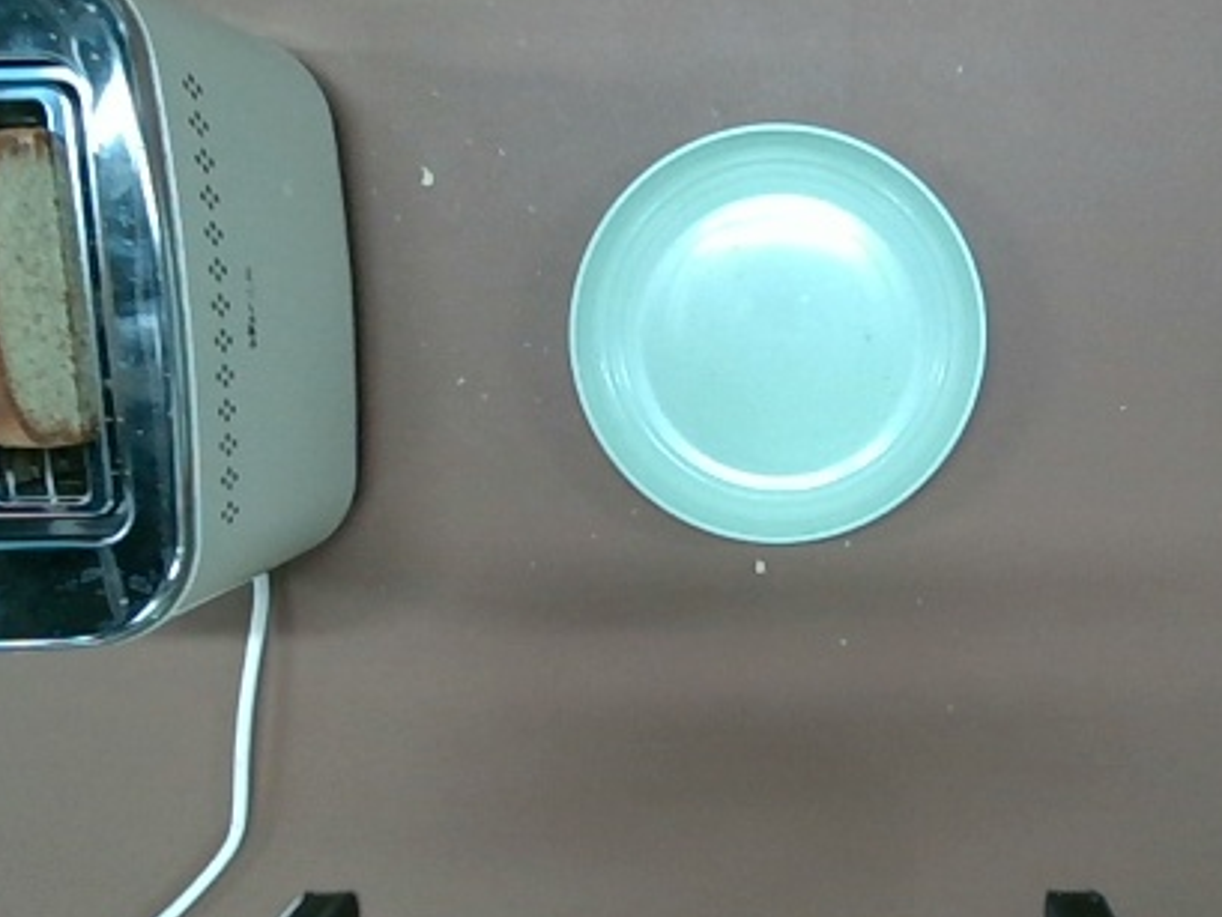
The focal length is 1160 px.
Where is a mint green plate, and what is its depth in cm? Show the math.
Pixel: (781, 294)
Endpoints: (778, 126), (778, 542)
Apparent size = 542 - 126 = 416 px
Physical size: about 19.8 cm
Depth = focal length * physical size / apparent size = 1160 * 19.8 / 416 = 55.2 cm
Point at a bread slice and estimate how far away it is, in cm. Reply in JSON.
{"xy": [4, 300], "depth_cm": 36.5}
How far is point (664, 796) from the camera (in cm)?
61.3
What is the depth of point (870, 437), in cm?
57.2
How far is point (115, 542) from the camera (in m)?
0.41
